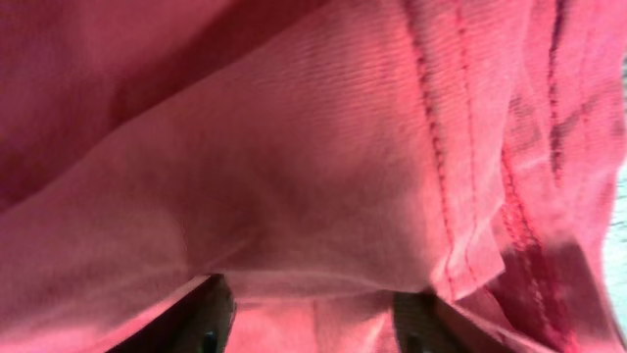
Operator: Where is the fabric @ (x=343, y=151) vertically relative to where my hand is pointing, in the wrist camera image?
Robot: Should be 4.7 cm up.
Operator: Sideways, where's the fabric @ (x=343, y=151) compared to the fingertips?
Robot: Should be 0.7 cm right.
